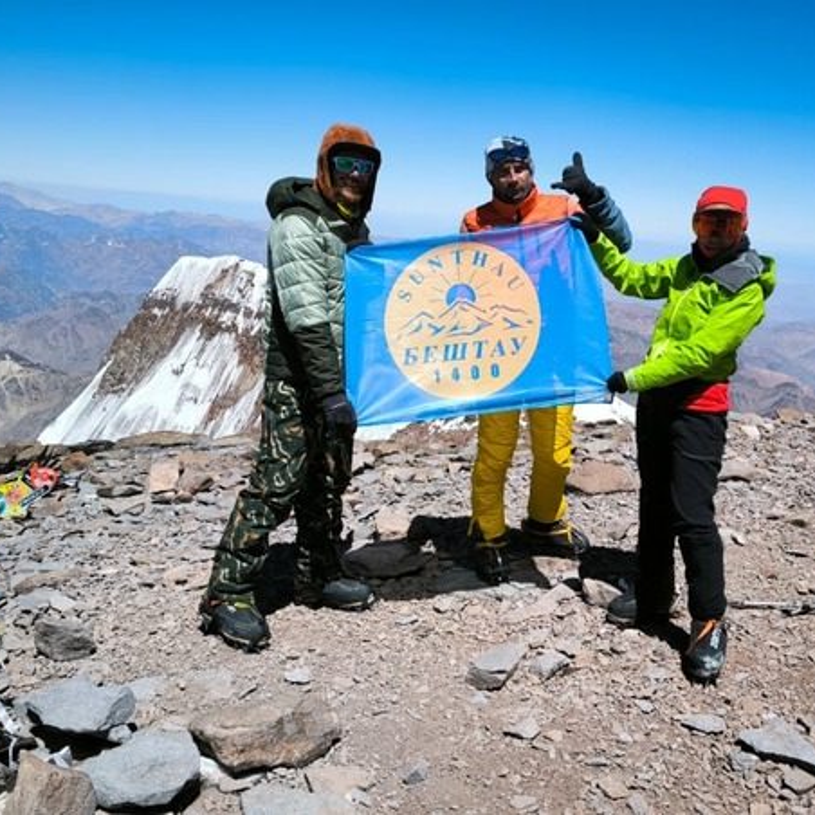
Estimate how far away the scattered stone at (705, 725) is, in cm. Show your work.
Opposite edges: (678, 721), (725, 725)
Actual size ≈ 31.7 cm
Size in pixels = √((725 - 678)² + (725 - 721)²) = 47 px
Focal length ≈ 740 px
Depth = focal length · actual size / size in pixels = 740 · 31.7 / 47 = 499.1 cm
